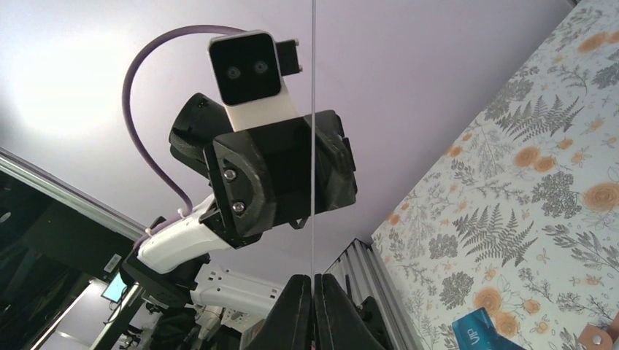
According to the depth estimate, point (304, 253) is 0.833 m from the camera.
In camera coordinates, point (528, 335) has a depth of 0.365 m.
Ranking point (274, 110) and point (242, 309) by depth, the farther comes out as point (242, 309).
